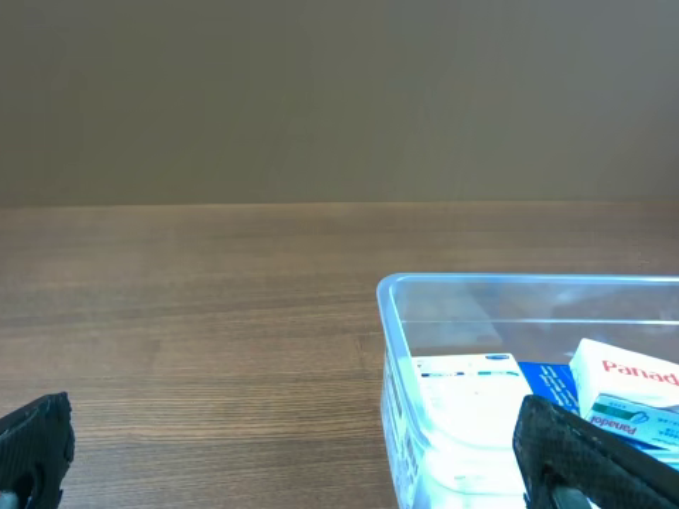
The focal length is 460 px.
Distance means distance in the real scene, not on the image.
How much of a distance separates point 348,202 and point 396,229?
9.5cm

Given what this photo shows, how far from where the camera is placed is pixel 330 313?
411mm

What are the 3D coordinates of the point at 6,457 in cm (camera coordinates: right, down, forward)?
(-5.4, 3.3, 6.9)

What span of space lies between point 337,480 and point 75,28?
0.51 meters

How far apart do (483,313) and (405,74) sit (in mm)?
361

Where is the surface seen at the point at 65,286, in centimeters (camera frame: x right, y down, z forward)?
(-26.5, 3.1, 42.1)

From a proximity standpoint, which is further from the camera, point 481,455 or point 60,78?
point 60,78

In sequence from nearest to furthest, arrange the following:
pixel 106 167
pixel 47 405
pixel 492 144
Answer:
pixel 47 405 < pixel 106 167 < pixel 492 144

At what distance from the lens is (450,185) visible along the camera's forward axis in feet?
2.12

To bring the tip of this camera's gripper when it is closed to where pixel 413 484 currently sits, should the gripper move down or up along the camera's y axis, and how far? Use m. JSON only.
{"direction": "down", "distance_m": 0.077}

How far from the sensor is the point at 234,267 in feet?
1.53

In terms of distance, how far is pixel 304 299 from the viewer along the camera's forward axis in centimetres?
42.6

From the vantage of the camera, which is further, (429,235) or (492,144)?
(492,144)

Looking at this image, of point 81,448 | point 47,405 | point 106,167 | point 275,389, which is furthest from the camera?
point 106,167

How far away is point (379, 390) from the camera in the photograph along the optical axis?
1.099ft

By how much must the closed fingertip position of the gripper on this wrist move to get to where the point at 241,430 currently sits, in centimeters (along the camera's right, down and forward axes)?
(-5.5, 8.1, 20.0)

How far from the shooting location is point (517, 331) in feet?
1.01

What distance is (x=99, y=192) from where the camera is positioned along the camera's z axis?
567mm

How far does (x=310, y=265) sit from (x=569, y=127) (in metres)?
0.40

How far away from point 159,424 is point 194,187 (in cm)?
36.1

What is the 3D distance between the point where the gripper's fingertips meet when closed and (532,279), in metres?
0.23

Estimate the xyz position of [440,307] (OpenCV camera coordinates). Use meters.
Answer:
(0.062, 0.033, 0.291)

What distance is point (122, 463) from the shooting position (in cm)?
26.5

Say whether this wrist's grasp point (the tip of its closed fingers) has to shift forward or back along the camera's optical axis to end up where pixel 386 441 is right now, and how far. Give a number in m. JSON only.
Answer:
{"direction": "forward", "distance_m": 0.199}

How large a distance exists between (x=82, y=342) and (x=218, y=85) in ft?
1.07

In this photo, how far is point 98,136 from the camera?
0.53m

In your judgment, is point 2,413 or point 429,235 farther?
point 429,235
